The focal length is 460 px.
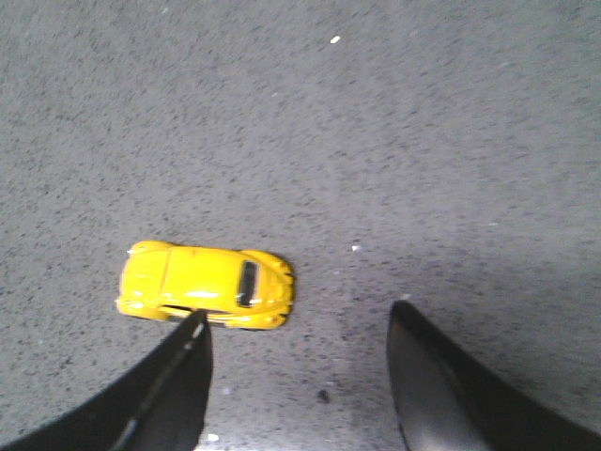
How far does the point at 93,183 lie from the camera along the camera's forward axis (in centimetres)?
33.5

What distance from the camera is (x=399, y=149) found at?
1.022 ft

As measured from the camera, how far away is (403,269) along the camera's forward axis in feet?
0.93

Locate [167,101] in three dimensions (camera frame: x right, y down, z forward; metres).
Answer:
(-0.099, -0.086, 0.354)

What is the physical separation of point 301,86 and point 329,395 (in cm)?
21.2

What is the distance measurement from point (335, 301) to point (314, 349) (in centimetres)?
3.1

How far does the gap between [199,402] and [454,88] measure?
0.944 ft

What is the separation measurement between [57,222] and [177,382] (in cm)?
28.5

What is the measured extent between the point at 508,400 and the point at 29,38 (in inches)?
17.92

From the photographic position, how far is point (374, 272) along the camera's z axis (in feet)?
0.93

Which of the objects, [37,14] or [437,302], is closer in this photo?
[437,302]

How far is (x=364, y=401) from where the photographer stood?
0.848ft

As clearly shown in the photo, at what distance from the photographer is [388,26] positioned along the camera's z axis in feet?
1.15

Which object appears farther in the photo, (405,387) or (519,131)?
(519,131)

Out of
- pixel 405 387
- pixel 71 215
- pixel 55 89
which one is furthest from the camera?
pixel 55 89

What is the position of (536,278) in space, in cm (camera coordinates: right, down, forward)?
(13.8, 3.7, 26.9)

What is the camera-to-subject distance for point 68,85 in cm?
37.2

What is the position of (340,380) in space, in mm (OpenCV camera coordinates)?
(24, 94, 265)

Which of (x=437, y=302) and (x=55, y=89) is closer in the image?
(x=437, y=302)

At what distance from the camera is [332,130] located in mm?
324

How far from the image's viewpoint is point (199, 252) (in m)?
0.27

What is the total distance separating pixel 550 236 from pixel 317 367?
0.16 meters

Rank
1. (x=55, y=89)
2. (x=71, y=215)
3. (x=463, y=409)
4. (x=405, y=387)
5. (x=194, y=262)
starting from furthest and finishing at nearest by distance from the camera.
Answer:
(x=55, y=89) → (x=71, y=215) → (x=194, y=262) → (x=405, y=387) → (x=463, y=409)
